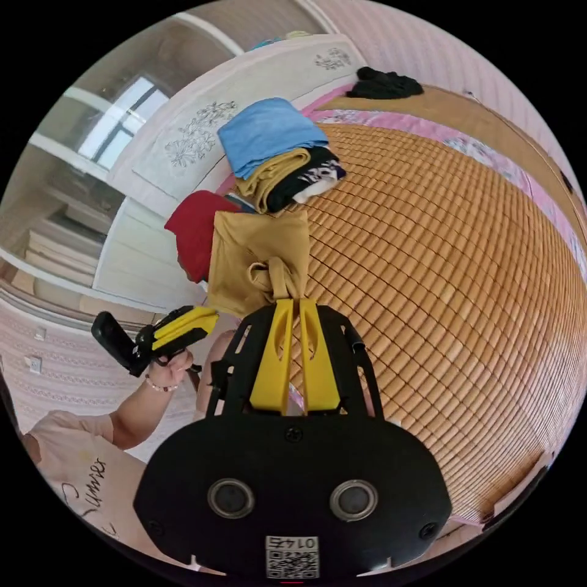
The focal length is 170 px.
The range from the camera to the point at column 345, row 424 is 45 mm.
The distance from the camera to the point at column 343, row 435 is 42 mm.
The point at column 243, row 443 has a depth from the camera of 40 mm.
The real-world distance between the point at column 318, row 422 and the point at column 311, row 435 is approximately 5 mm.
